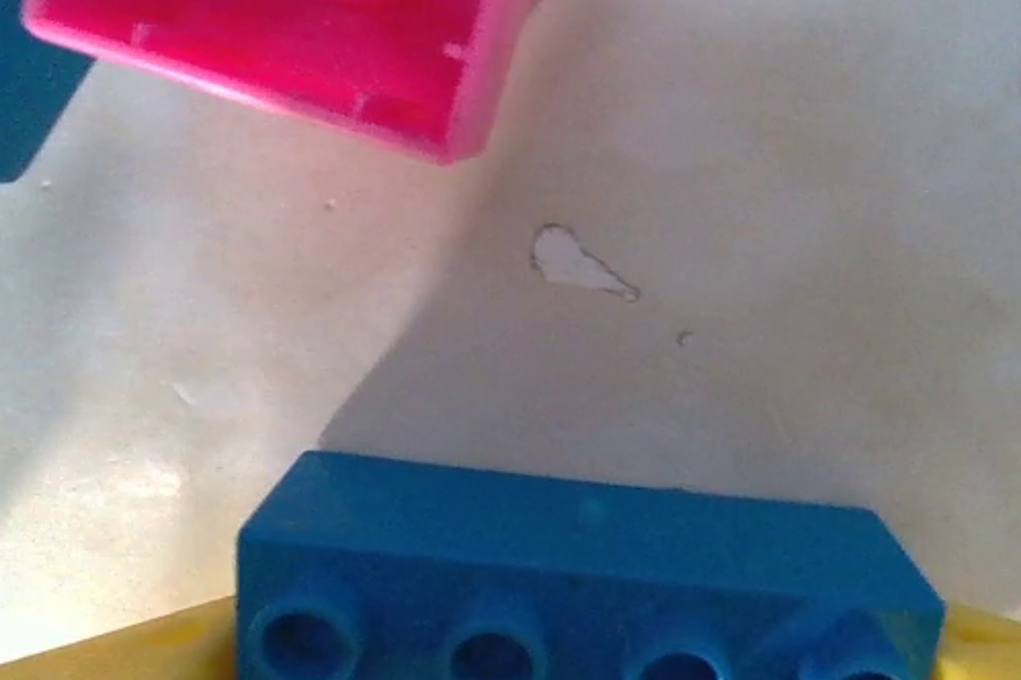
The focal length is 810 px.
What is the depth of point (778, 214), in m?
0.08
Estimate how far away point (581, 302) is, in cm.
8.4
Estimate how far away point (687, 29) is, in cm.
7.8
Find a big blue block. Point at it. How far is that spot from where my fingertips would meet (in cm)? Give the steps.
Where the fingertips would meet: pixel (573, 634), depth ≈ 9.3 cm
Big blue block: pixel (470, 640), depth ≈ 7.2 cm
Forward = object depth - fingertip depth = 7.2 - 9.3 = -2.1 cm
Right of the fingertips ≈ -0.9 cm
Down from the fingertips ≈ -0.8 cm
Total distance = sqrt(forward^2 + right^2 + down^2) = sqrt((-2.1)^2 + (-0.9)^2 + (-0.8)^2) = 2.4 cm
